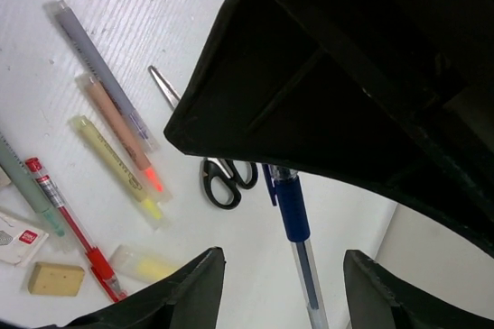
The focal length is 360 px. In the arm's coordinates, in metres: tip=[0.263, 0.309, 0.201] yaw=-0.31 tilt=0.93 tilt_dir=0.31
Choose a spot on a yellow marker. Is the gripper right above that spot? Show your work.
Yellow marker: pixel (83, 126)
Spot straight below the gripper: (98, 171)
Error right in the image ≈ -0.007 m
Error up in the image ≈ 0.037 m
Image right, in the arm's axes = (cos(yaw), sin(yaw)) = (cos(-0.31), sin(-0.31)) = (0.952, -0.305)
Image up, in the arm's axes = (-sin(yaw), cos(yaw)) = (0.305, 0.952)
Move = error right × image right + error up × image up = -0.007 × (0.952, -0.305) + 0.037 × (0.305, 0.952) = (0.005, 0.037) m
New position = tip + move = (0.263, 0.309) + (0.005, 0.037) = (0.268, 0.346) m
Length of the move = √(0.005² + 0.037²) = 0.037 m
Lined up (within 0.02 m)? 0.037 ≥ 0.02, so no
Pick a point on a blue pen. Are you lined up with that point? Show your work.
Blue pen: pixel (284, 186)
Spot straight below the gripper: (98, 171)
Error right in the image ≈ 0.001 m
Error up in the image ≈ 0.031 m (measured in the arm's xy plane; from this camera angle, the point appears below the landing spot)
Image right, in the arm's axes = (cos(yaw), sin(yaw)) = (cos(-0.31), sin(-0.31)) = (0.952, -0.305)
Image up, in the arm's axes = (-sin(yaw), cos(yaw)) = (0.305, 0.952)
Move = error right × image right + error up × image up = 0.001 × (0.952, -0.305) + 0.031 × (0.305, 0.952) = (0.010, 0.029) m
New position = tip + move = (0.263, 0.309) + (0.010, 0.029) = (0.273, 0.338) m
Length of the move = √(0.010² + 0.029²) = 0.031 m
Lined up (within 0.02 m)? 0.031 ≥ 0.02, so no
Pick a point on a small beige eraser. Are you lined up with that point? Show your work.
Small beige eraser: pixel (51, 279)
Spot straight below the gripper: (98, 171)
Error right in the image ≈ -0.051 m
Error up in the image ≈ -0.071 m
Image right, in the arm's axes = (cos(yaw), sin(yaw)) = (cos(-0.31), sin(-0.31)) = (0.952, -0.305)
Image up, in the arm's axes = (-sin(yaw), cos(yaw)) = (0.305, 0.952)
Move = error right × image right + error up × image up = -0.051 × (0.952, -0.305) + (-0.071) × (0.305, 0.952) = (-0.070, -0.052) m
New position = tip + move = (0.263, 0.309) + (-0.070, -0.052) = (0.193, 0.257) m
Length of the move = √((-0.070)² + (-0.052)²) = 0.087 m
Lined up (within 0.02 m)? 0.087 ≥ 0.02, so no
